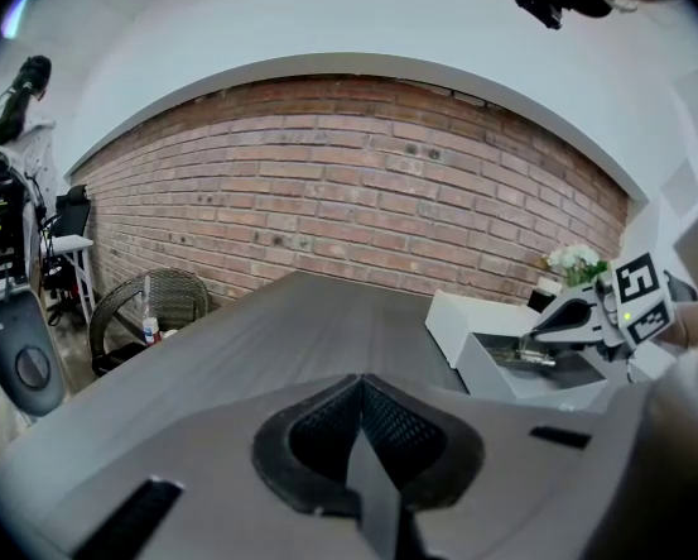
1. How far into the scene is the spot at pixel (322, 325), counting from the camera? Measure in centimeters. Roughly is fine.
33
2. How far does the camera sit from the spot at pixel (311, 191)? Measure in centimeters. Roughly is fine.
57
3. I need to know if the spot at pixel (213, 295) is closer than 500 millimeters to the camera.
Nope.
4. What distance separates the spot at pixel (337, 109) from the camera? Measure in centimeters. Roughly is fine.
49
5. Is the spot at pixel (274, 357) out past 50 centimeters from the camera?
Nope.
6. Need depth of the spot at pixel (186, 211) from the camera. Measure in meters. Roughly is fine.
0.66
